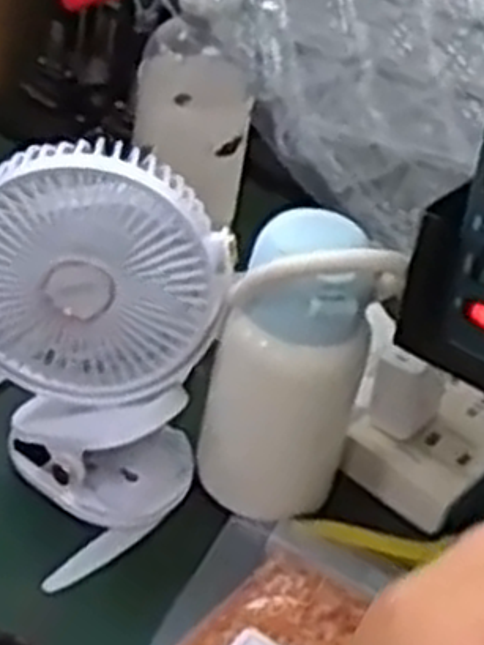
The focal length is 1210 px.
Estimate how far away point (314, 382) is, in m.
0.65
